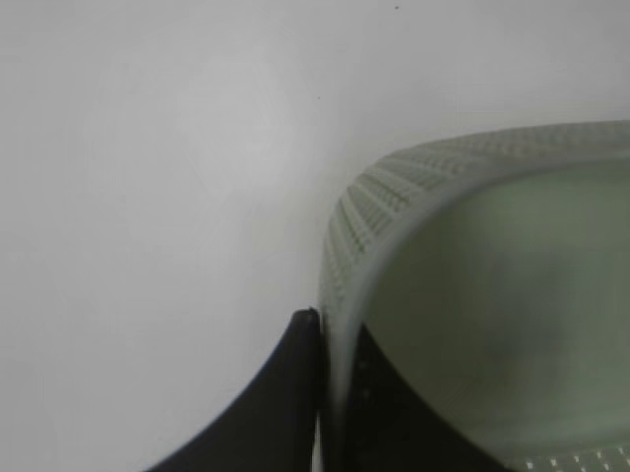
direct distance the surface at 241,145–the surface at 524,62 (centimeters) = 15.7
direct distance the surface at 308,373–the surface at 201,361 (centimeters) = 20.9
direct distance the surface at 599,236–the surface at 349,102 (centimeters) = 13.5
the surface at 241,145 depth (from camera) (centimeters) = 25.9
